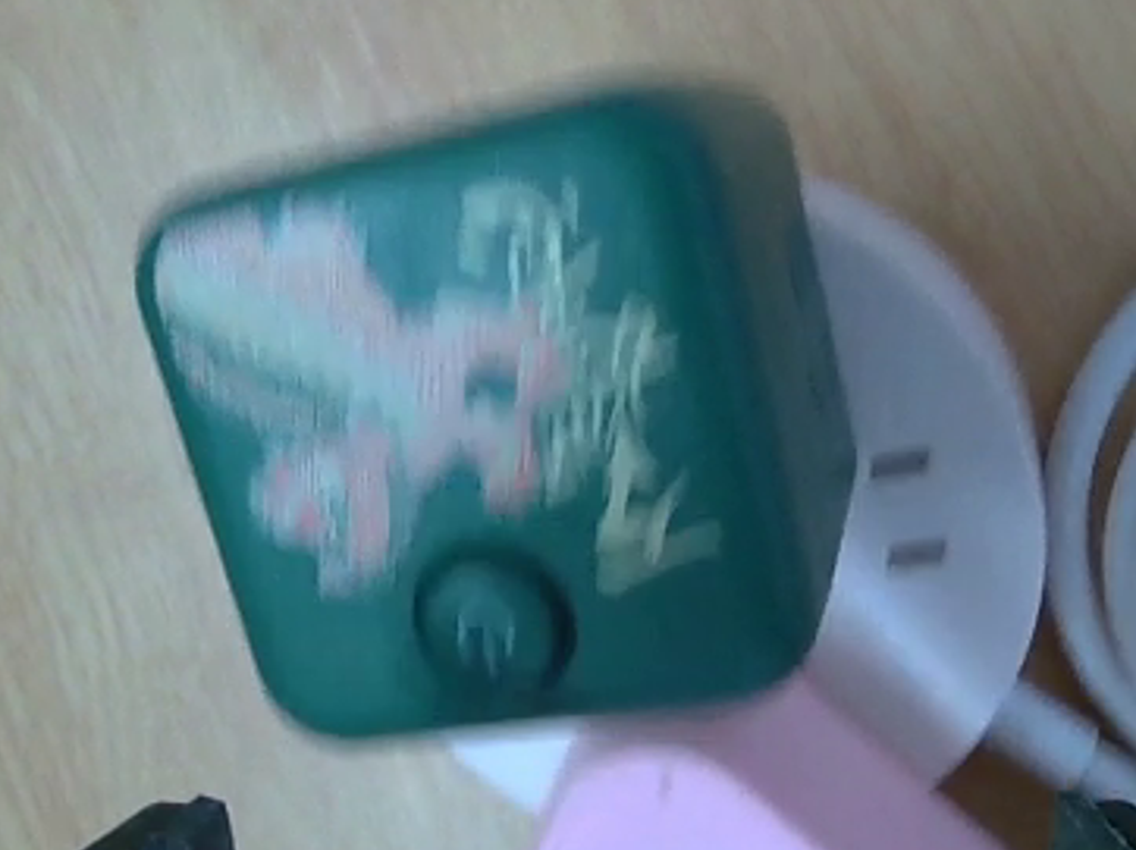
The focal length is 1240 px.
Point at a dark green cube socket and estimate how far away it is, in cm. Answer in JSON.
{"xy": [503, 384], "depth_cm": 10.6}
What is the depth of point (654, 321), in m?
0.102
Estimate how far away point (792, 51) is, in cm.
20.5
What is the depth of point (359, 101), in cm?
22.8
